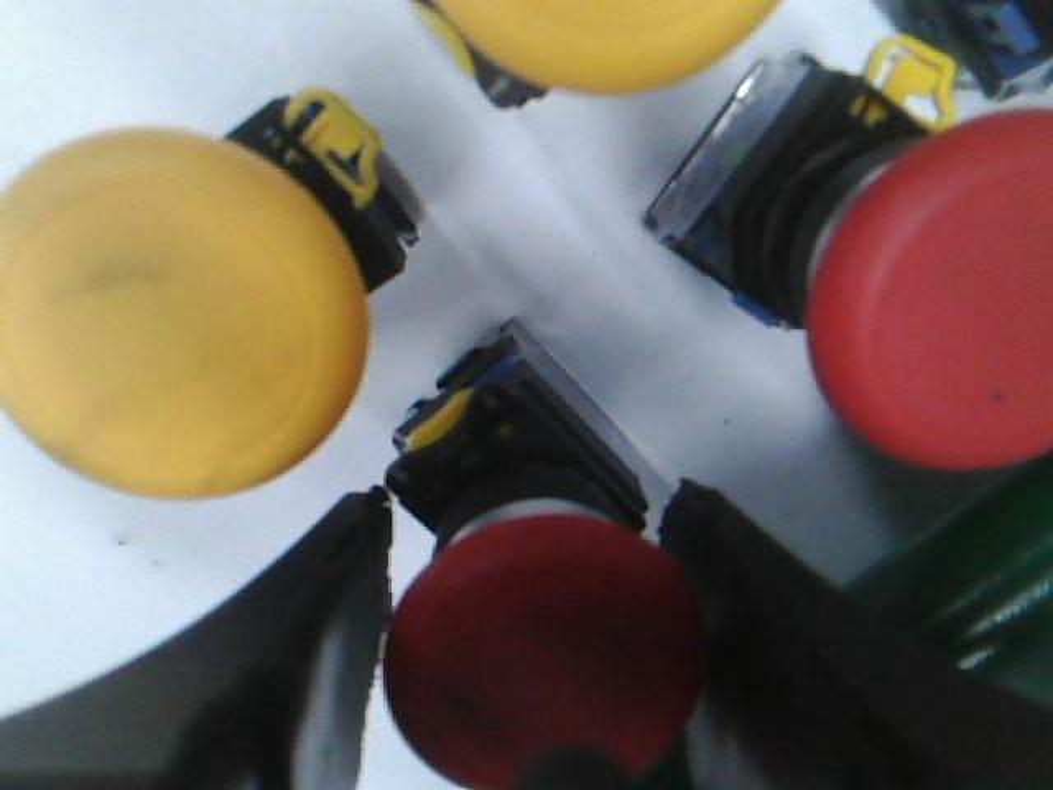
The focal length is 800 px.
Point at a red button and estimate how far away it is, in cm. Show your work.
Pixel: (930, 311)
Edges: (929, 139), (929, 464)
Size in the image = 464 − 139 = 325 px
Physical size ≈ 3.5 cm
Distance = focal length × physical size ÷ size in the image = 800 × 3.5 ÷ 325 = 8.6 cm
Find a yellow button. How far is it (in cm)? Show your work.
Pixel: (185, 321)
Edges: (184, 134), (184, 496)
Size in the image = 496 − 134 = 362 px
Physical size ≈ 3.7 cm
Distance = focal length × physical size ÷ size in the image = 800 × 3.7 ÷ 362 = 8.2 cm
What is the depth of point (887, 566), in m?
0.116
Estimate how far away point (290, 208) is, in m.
0.078
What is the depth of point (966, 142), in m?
0.078
